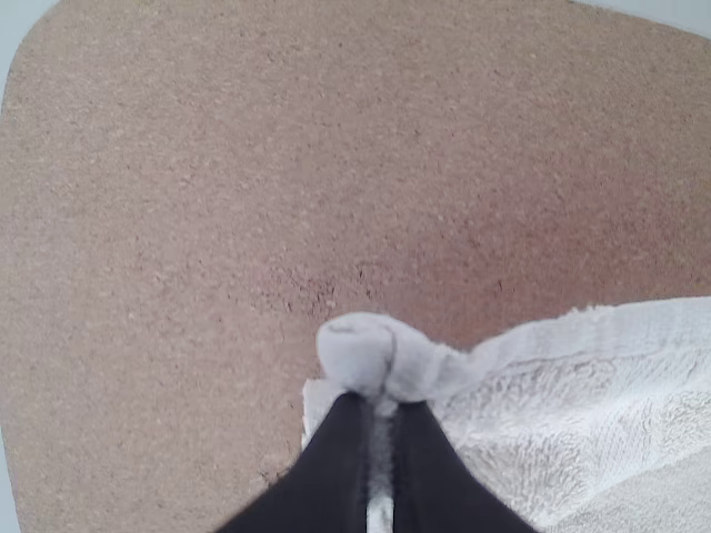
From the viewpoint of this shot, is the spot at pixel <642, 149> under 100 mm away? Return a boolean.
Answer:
false
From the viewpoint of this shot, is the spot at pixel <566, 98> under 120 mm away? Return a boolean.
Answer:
false
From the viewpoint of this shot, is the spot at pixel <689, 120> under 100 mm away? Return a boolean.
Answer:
false
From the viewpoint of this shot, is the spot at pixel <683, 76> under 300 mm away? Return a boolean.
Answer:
true
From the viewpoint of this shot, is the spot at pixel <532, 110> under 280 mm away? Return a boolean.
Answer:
true
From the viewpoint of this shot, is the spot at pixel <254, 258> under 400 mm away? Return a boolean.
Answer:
true
